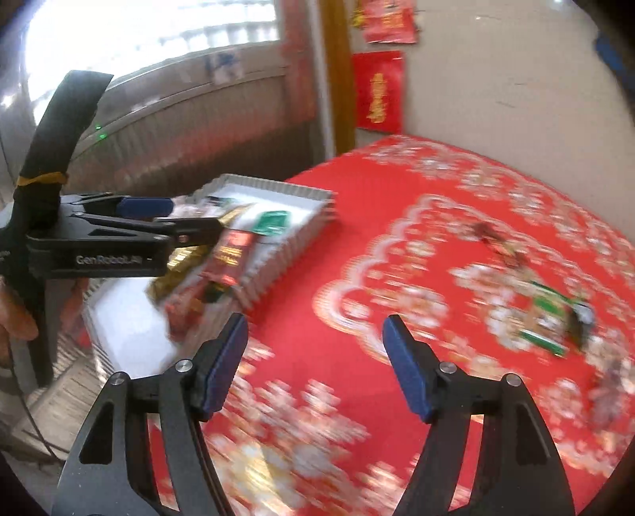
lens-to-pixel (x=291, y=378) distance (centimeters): 17.8
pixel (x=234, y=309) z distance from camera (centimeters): 20.9
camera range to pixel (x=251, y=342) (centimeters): 20.6
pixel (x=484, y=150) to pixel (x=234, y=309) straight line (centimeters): 65.3
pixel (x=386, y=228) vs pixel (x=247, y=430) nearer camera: pixel (x=247, y=430)
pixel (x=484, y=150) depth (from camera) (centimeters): 46.7
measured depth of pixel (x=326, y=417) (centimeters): 15.2
